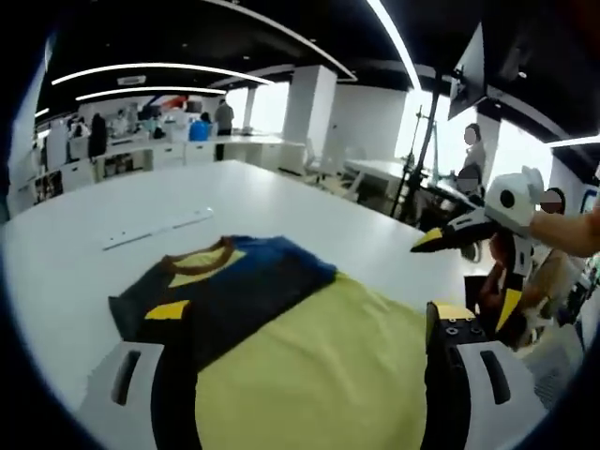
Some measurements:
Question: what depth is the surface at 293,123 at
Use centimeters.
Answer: 415.0 cm.

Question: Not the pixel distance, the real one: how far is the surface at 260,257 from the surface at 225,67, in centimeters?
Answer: 601.2 cm.

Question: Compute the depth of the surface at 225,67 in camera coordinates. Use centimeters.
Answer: 392.4 cm.

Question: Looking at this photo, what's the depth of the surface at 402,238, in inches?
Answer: 19.8 in.

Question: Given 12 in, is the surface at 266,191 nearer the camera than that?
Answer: No.

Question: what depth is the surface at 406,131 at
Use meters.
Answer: 3.809 m.

